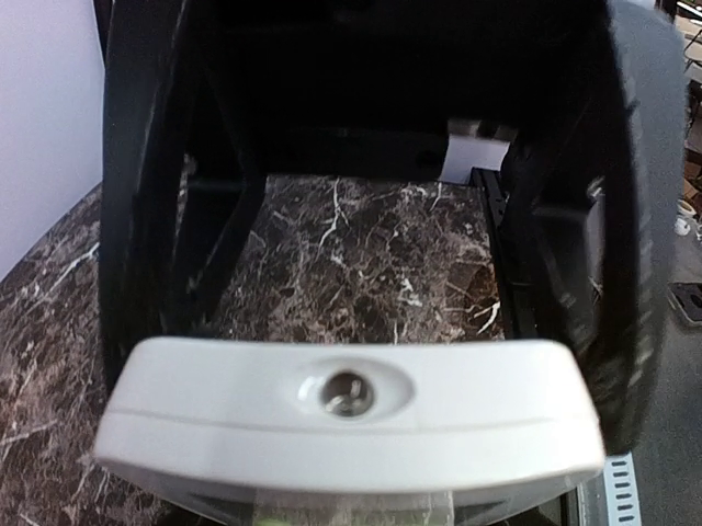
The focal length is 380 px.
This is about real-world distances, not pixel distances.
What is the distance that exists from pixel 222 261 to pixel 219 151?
0.026 m

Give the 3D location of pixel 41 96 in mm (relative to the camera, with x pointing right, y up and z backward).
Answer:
(-528, 294, -467)

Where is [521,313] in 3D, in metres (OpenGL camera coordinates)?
(0.203, -0.056, -0.390)

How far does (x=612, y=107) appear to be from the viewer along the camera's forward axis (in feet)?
0.157

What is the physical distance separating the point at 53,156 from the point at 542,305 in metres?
0.760

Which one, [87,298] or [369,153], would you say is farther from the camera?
[87,298]

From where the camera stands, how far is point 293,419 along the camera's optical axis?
3.2cm

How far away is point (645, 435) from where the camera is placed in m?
0.260

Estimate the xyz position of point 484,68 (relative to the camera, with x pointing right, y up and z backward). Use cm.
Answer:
(3.0, 4.1, -6.8)

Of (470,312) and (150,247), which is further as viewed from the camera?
(470,312)

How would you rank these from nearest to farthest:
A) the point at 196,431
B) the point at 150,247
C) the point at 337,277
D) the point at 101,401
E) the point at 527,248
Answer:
the point at 196,431, the point at 150,247, the point at 527,248, the point at 101,401, the point at 337,277

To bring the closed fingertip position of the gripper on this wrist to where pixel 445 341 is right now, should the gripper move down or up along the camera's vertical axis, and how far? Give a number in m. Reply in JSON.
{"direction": "down", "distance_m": 0.024}

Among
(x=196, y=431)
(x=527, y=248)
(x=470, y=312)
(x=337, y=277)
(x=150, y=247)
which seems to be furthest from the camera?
(x=337, y=277)

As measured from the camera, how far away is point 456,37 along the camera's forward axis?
0.062 metres

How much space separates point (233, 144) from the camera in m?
0.080

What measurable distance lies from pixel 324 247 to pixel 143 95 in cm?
42.8

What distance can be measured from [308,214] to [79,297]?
0.338 metres

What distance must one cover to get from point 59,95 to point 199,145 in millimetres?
709

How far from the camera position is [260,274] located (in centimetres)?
43.8

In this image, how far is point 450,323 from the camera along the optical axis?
38.2cm

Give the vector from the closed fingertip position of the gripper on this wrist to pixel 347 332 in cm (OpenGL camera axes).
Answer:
(0.3, -1.5, -28.3)

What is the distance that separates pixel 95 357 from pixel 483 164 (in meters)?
0.683

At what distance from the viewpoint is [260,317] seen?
389mm

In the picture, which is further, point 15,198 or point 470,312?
point 15,198

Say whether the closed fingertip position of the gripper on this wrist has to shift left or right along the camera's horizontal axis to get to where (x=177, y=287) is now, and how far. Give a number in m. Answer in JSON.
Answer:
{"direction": "left", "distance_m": 0.034}

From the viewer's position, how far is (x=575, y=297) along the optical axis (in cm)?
6.5

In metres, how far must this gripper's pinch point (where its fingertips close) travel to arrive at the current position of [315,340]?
0.278
